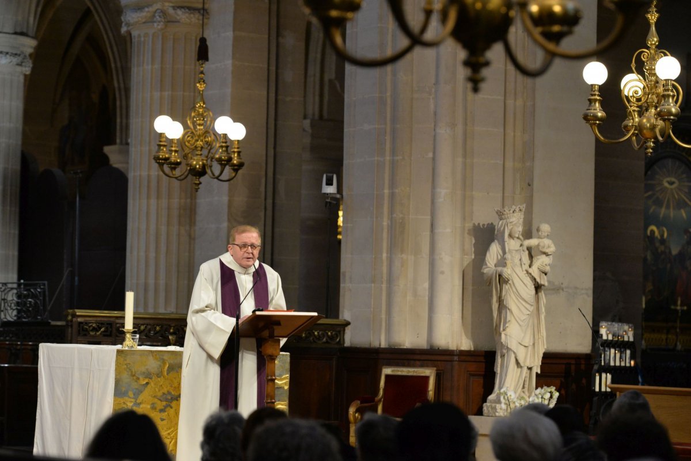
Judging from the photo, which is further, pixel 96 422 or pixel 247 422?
pixel 96 422

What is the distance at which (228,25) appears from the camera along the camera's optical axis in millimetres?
28875

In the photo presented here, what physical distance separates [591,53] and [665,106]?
8.44 metres

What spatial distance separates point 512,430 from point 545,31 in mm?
1964

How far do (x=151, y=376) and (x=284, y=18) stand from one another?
39.5 ft

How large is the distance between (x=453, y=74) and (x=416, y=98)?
16.3 inches

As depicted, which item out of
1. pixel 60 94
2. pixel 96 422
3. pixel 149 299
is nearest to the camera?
pixel 96 422

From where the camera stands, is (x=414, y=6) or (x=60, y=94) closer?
(x=414, y=6)

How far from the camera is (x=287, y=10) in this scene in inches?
1182

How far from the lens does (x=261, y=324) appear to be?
15.1m

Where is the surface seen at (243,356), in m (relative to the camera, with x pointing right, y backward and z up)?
(-0.67, -16.41, -0.83)

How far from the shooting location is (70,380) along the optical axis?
18969 mm

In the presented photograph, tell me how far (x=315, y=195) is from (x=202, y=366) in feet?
67.6

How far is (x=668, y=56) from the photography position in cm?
1783

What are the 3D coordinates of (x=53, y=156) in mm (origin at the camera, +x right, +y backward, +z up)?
(-6486, -55125, 1639)

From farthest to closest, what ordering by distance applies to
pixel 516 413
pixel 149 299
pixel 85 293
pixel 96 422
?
1. pixel 85 293
2. pixel 149 299
3. pixel 96 422
4. pixel 516 413

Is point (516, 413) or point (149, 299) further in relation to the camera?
point (149, 299)

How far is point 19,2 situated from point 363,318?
1634cm

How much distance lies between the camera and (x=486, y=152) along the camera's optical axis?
22.7 m

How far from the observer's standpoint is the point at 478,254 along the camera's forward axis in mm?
22547

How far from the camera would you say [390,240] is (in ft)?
75.0

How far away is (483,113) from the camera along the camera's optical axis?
22703 mm

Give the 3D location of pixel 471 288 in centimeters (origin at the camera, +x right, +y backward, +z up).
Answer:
(115, -2256, -52)
